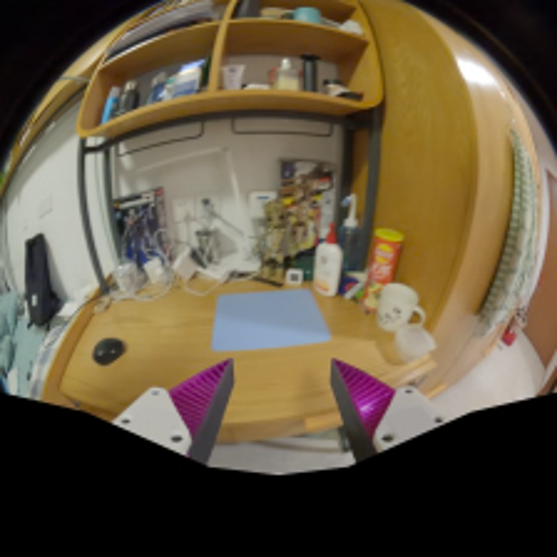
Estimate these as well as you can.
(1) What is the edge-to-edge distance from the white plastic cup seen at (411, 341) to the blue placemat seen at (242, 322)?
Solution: ~6 inches.
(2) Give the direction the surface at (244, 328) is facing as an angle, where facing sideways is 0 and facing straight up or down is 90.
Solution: ~89 deg.
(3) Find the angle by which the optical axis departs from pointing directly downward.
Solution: ~59 deg.
